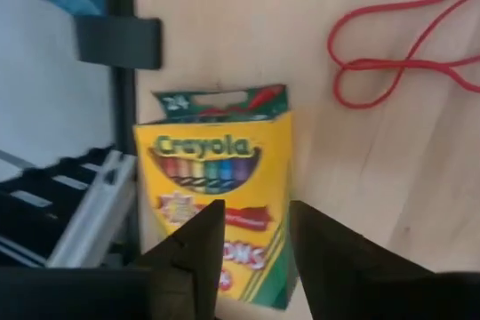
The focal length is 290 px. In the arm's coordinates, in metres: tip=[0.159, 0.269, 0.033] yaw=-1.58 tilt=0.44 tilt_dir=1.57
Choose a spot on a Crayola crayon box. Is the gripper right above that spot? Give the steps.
Crayola crayon box: pixel (251, 194)
Going straight down, the gripper lands at: (280, 186)
Error right in the picture ≈ -0.013 m
Error up in the picture ≈ -0.004 m
Picture right, in the arm's axes = (cos(yaw), sin(yaw)) = (cos(-1.58), sin(-1.58)) = (-0.009, -1.000)
Picture up, in the arm's axes = (-sin(yaw), cos(yaw)) = (1.000, -0.009)
Move = error right × picture right + error up × picture up = -0.013 × (-0.009, -1.000) + (-0.004) × (1.000, -0.009) = (-0.004, 0.013) m
New position = tip + move = (0.159, 0.269) + (-0.004, 0.013) = (0.155, 0.282) m
Length of the move = √((-0.004)² + 0.013²) = 0.014 m
Lined up (within 0.02 m)? 0.014 < 0.02, so yes
